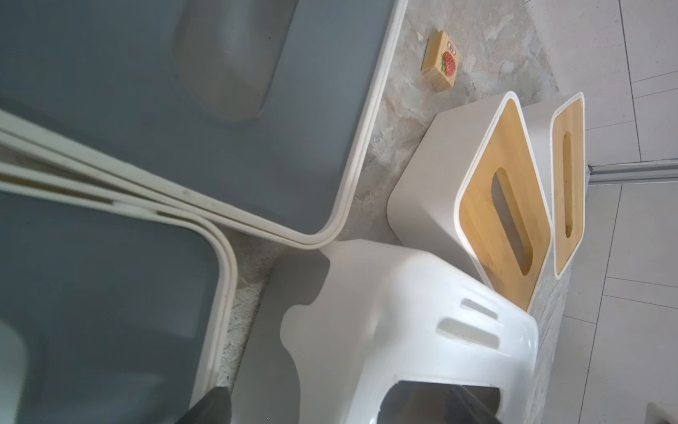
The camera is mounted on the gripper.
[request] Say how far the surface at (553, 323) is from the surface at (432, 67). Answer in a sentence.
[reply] Going straight from the surface at (553, 323) to the surface at (432, 67) covers 53.9cm.
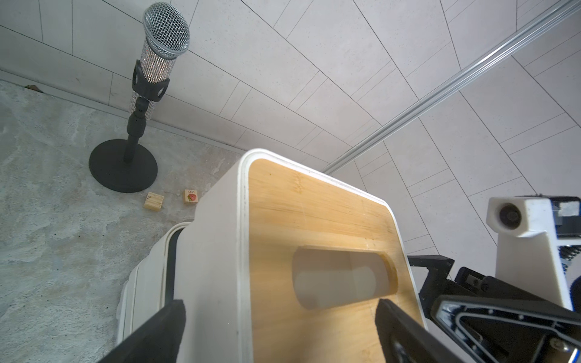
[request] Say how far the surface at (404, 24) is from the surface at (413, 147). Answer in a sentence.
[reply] Going straight from the surface at (404, 24) to the surface at (413, 147) covers 37.3cm.
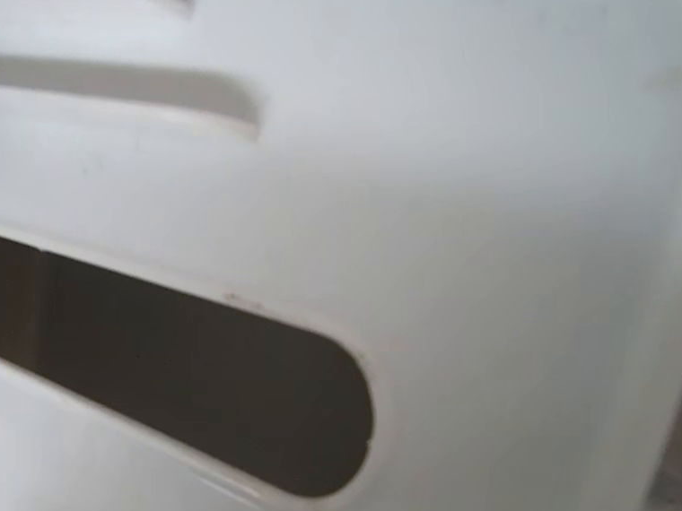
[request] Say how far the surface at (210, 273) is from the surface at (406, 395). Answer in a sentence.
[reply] Going straight from the surface at (210, 273) to the surface at (406, 395) covers 3.1cm.
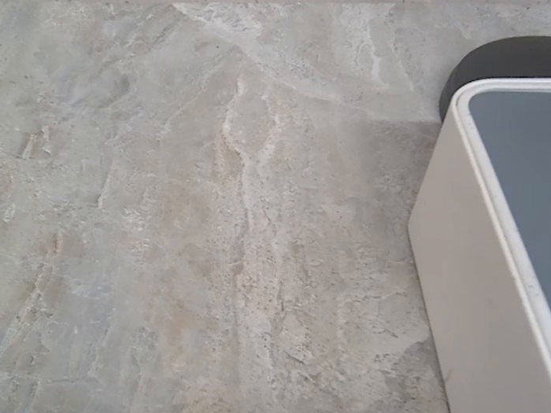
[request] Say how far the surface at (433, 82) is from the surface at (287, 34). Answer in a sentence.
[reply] Going straight from the surface at (433, 82) to the surface at (287, 34) covers 9.4cm.
